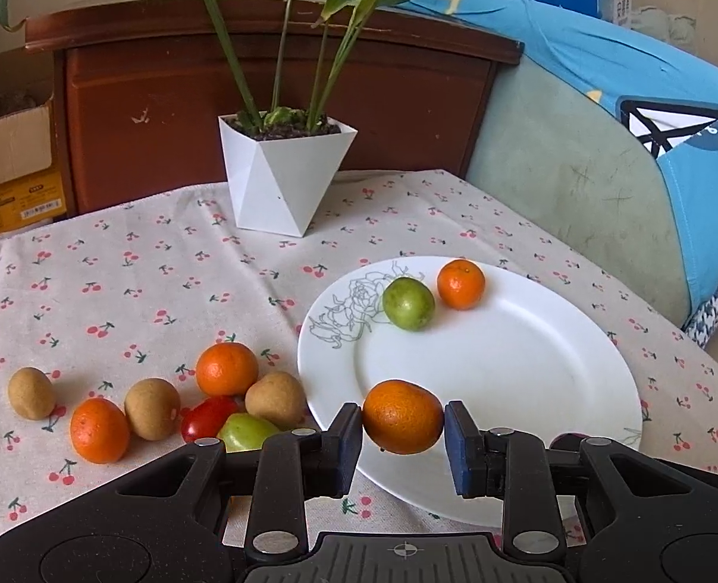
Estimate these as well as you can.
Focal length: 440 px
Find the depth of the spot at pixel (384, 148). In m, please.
Approximately 0.463m.
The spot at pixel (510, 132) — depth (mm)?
Approximately 485mm.
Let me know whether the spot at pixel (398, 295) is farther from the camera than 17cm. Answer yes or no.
Yes.
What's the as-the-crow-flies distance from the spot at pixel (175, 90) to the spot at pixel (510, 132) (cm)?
Approximately 37.2cm.
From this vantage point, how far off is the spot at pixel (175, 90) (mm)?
Approximately 314mm.
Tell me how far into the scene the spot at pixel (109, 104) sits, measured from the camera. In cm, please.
Approximately 29.0cm.
